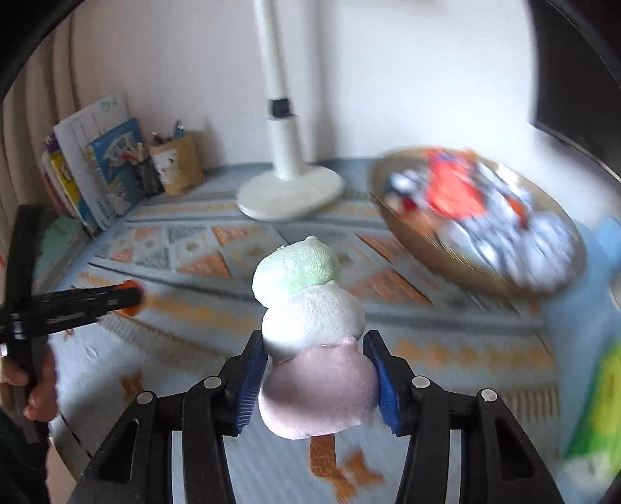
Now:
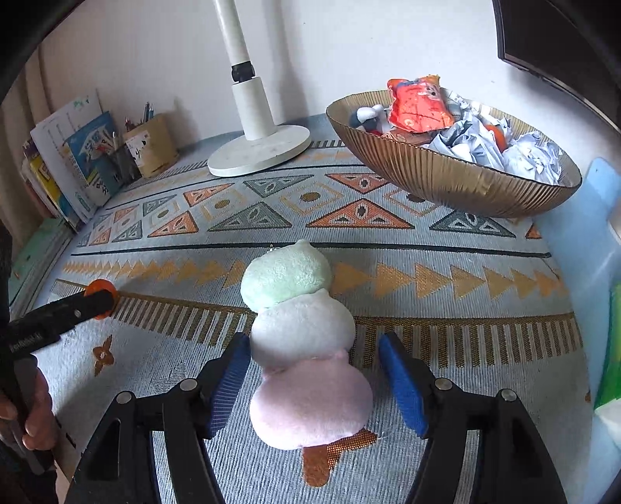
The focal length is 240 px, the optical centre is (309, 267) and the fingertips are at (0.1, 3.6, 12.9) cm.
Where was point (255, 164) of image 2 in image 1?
[288, 210]
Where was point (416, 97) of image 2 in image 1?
[452, 177]
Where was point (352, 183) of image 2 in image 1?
[381, 249]
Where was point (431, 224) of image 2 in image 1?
[447, 300]
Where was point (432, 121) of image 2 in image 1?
[464, 208]
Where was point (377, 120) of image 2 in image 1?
[412, 191]
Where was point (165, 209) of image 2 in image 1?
[194, 242]
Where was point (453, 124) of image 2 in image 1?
[482, 214]
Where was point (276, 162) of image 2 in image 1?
[307, 210]
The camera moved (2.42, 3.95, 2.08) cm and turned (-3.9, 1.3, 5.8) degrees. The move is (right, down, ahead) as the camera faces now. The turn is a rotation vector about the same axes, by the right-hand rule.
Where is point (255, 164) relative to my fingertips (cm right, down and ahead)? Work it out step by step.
Same point in image 1: (288, 210)
Lens distortion: too large to triangulate
Depth ≈ 27.1 cm
Right of the camera ≈ -6.6 cm
Down from the camera ≈ -12.8 cm
From the fingertips = (right, down, depth) − fingertips = (-6.6, -12.8, 27.1) − (0.1, 3.6, 12.9) = (-6.7, -16.4, 14.2) cm
Between the fingers? no
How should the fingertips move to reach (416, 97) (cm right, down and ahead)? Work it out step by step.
Same point in image 1: (452, 177)
Lens distortion: too large to triangulate
Depth ≈ 15.2 cm
Right of the camera ≈ 9.2 cm
Down from the camera ≈ -14.7 cm
From the fingertips = (right, down, depth) − fingertips = (9.2, -14.7, 15.2) − (0.1, 3.6, 12.9) = (9.1, -18.3, 2.3) cm
Between the fingers? no
